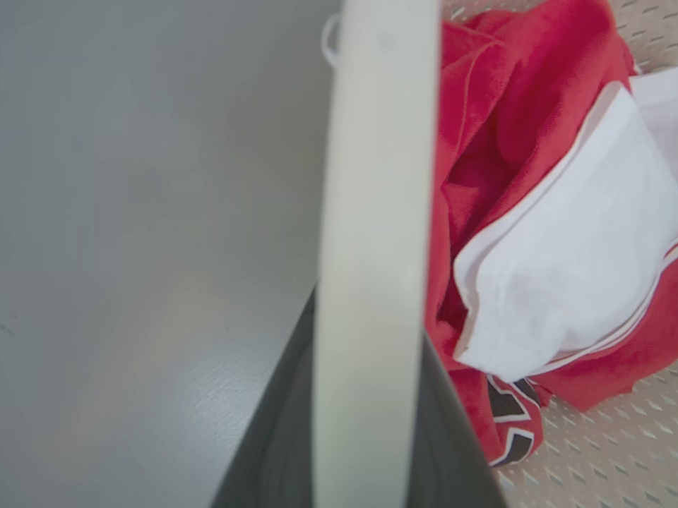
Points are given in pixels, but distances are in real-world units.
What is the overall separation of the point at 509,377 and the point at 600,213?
0.074m

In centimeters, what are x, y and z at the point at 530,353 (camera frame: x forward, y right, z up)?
(13.2, 7.4, -3.8)

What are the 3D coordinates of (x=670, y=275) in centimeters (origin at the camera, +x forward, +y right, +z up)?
(15.7, 15.8, -1.0)

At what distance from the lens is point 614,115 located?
110 millimetres

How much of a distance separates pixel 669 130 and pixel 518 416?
6.06 inches

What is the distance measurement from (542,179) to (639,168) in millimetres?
51

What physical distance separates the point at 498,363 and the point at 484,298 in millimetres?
28

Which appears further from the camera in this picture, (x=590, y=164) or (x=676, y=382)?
(x=676, y=382)

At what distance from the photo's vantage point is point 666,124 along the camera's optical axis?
0.155 meters

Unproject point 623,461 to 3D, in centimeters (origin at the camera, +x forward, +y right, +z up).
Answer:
(15.4, 13.2, -9.7)

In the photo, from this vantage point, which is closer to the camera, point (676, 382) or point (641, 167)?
point (641, 167)

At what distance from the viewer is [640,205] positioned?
5.44 inches

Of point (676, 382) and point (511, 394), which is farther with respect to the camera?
point (676, 382)

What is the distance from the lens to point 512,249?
0.400 feet

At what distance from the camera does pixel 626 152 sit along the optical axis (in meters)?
0.122

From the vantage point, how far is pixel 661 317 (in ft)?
0.519

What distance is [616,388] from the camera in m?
0.164

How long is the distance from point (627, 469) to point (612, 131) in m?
0.151

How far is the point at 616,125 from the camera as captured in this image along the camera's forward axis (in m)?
0.113

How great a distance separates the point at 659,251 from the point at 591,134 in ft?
0.284

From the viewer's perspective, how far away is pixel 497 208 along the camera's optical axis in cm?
11.8
